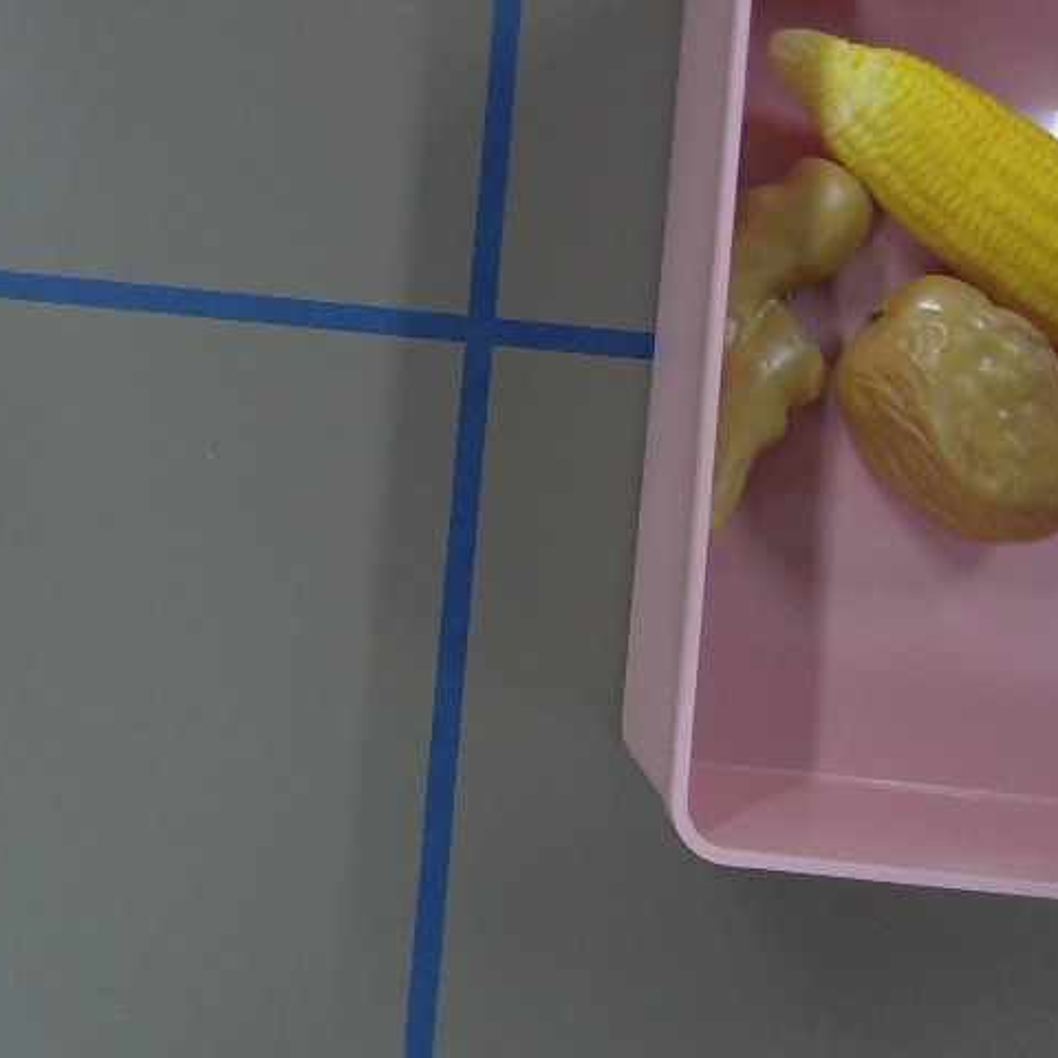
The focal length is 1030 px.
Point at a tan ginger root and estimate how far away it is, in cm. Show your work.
Location: (801, 225)
Edge pixels: (712, 526), (822, 159)
Size in the image = sqrt((822 - 712)^2 + (526 - 159)^2) = 383 px
Real size ≈ 13.0 cm
Depth = focal length * real size / size in the image = 1030 * 13.0 / 383 = 35.0 cm
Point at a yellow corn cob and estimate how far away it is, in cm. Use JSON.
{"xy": [997, 197], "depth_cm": 33.1}
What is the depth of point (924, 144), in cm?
33.5
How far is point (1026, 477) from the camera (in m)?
0.317
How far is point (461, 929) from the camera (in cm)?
35.8
